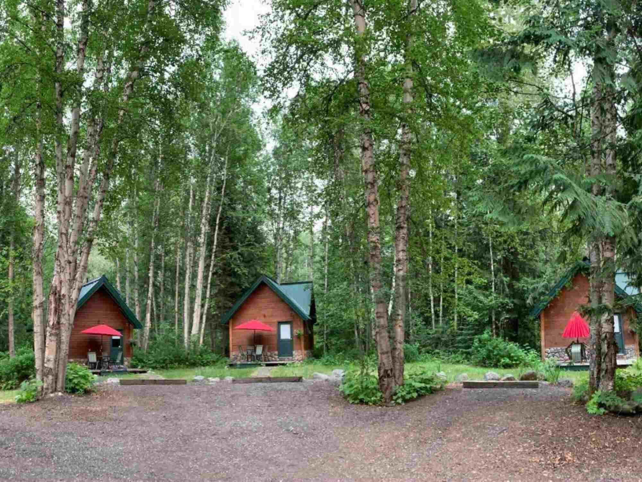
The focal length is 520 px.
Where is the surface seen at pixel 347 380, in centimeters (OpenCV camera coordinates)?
(53, 283, 1051)

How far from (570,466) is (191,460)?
439cm

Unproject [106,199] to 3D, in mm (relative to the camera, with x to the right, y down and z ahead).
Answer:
(-5117, -991, 12500)

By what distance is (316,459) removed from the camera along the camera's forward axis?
661cm

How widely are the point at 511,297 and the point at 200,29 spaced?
1645 centimetres

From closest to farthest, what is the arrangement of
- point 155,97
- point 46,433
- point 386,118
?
point 46,433 → point 386,118 → point 155,97

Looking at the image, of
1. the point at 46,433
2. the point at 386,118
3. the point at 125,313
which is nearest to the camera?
the point at 46,433

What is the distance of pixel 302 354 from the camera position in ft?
74.1

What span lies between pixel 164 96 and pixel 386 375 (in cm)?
804

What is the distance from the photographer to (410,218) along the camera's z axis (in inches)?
431

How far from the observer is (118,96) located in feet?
36.8

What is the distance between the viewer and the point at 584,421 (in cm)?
654

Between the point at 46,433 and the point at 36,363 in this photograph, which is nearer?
the point at 46,433

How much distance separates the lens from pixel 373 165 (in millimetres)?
9850

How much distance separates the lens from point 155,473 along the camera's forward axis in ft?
19.3

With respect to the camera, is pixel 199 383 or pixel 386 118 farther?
pixel 199 383

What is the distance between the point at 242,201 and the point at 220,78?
5.55 m

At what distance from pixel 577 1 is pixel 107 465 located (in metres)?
8.26

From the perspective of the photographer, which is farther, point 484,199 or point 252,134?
point 252,134

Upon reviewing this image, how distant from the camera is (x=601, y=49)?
6388 millimetres

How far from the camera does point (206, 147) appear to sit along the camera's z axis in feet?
73.5

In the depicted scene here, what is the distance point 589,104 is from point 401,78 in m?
3.77

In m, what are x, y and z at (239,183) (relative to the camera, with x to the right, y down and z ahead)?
(-3.79, -2.68, 24.32)
